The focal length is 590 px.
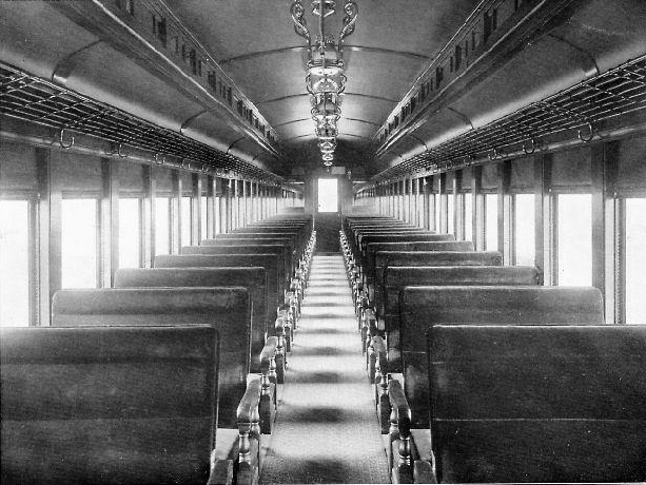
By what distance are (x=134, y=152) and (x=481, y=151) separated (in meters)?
4.75

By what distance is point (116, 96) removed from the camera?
246 inches

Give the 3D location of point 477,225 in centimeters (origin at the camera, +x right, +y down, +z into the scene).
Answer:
(259, -29, 988)

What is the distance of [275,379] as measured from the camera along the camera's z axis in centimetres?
532

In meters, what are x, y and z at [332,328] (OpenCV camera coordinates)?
(0.14, 1.29, 8.84)

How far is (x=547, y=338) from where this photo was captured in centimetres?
267

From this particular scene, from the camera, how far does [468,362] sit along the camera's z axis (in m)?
2.64

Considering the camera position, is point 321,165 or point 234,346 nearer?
point 234,346

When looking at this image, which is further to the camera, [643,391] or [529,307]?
[529,307]

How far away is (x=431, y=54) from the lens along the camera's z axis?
7051mm

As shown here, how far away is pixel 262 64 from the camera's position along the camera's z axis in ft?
25.4

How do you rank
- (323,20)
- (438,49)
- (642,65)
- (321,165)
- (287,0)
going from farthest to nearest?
(321,165), (438,49), (287,0), (323,20), (642,65)

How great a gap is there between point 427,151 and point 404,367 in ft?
24.5

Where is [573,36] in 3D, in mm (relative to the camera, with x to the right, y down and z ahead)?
(1937, -1591, 4559)

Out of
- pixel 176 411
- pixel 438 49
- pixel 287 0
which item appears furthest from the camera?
pixel 438 49

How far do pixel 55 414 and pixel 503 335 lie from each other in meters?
1.97

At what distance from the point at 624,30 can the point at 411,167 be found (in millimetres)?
10272

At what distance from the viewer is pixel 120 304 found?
390 centimetres

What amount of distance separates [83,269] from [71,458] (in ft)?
12.5

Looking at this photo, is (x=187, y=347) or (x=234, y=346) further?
(x=234, y=346)

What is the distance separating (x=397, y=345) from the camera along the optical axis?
15.9 ft

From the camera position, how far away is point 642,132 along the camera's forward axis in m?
4.18

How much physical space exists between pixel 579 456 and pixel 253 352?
304 cm
